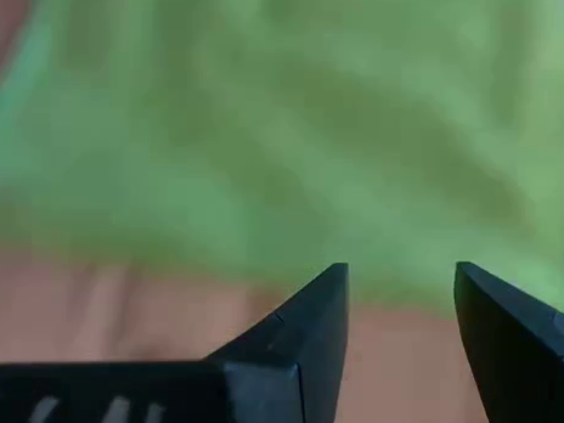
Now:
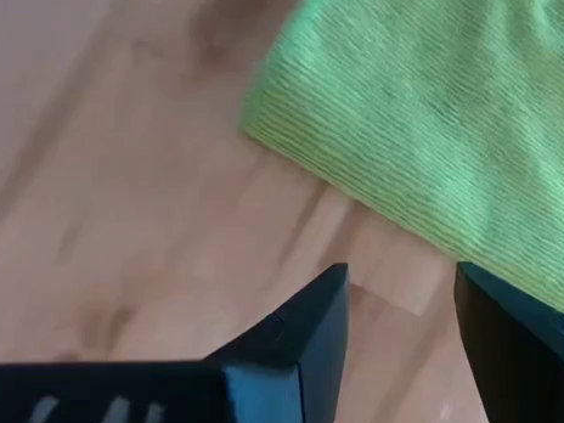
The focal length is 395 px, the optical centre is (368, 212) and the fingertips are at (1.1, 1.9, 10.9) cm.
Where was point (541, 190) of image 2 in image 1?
[306, 183]
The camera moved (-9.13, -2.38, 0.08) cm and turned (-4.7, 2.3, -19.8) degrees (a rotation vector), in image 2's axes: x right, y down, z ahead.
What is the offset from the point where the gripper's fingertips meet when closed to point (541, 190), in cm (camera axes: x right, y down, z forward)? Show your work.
Same point in image 1: (306, 183)
Lens distortion: small
Corrected for the turn = (306, 183) rotated by (4.7, -2.3, 19.8) degrees = (309, 128)
Disparity in x = 309 - 541 = -232 px
Pixels from centre = 309 - 368 = -59 px
Depth = (focal length × move right - pixels from centre × move ahead) / disparity = (395 × (-9.13) - (-59) × 0.08) / (-232) = (-3606.35 - (-4.72)) / (-232) = -3601.63 / (-232) = 15.5 cm
Right of the camera = (x - centre x) × depth / focal length = (541 - 368) × 15.5 / 395 = 6.8 cm
Down from the camera = (y - centre y) × depth / focal length = (190 - 212) × 15.5 / 395 = -0.9 cm
Offset = (right, down, depth) - fingertips = (6.8, -0.9, 15.5) - (1.1, 1.9, 10.9) = (5.7, -2.8, 4.6) cm
Is that point where the fingertips would close? no
